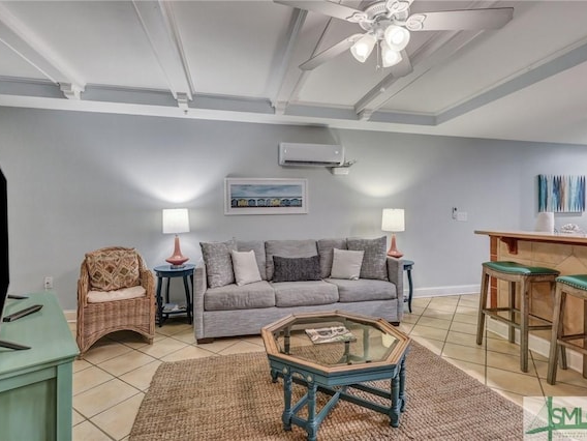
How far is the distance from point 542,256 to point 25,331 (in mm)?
3485

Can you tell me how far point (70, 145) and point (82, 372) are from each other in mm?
2426

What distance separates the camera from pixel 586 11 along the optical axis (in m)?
2.00

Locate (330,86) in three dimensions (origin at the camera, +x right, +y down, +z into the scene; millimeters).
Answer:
(377, -1367, 3238)

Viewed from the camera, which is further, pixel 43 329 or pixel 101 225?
pixel 101 225

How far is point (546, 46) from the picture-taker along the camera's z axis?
2.41 m

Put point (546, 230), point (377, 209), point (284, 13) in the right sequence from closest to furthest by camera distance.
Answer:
point (284, 13) < point (546, 230) < point (377, 209)

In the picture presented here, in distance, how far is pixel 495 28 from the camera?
1684 mm

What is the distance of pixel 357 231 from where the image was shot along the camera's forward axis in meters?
4.31

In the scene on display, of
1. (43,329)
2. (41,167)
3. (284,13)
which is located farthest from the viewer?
(41,167)

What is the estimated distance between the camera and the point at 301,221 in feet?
13.6

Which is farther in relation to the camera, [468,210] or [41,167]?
[468,210]

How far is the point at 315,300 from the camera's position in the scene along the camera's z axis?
3.16m

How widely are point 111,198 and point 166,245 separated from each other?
812 mm

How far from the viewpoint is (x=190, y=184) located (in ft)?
12.6

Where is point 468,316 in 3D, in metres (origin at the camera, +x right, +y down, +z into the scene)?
(2.03, 1.11, 3.65)

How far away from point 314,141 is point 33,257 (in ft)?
11.4

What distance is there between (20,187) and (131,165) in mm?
1123

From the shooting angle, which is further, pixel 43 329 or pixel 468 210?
pixel 468 210

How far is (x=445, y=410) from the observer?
1.87m

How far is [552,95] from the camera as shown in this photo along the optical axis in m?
3.04

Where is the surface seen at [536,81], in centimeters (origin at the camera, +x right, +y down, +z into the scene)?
(214, -122, 275)

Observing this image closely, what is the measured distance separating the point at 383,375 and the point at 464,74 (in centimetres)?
276
